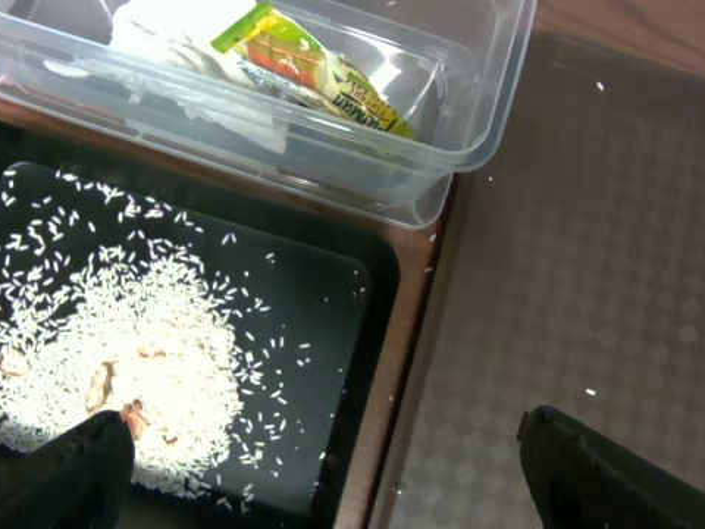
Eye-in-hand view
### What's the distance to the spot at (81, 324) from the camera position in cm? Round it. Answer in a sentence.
The depth is 28 centimeters.

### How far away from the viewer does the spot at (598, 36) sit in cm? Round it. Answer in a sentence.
It's about 37 centimeters away.

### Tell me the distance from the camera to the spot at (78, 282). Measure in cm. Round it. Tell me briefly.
29 centimeters.

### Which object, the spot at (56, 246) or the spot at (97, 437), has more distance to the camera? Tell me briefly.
The spot at (56, 246), I'd say.

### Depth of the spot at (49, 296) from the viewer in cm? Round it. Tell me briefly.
Depth: 28 centimeters.

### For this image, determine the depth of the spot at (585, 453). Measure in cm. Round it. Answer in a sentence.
That's 7 centimeters.

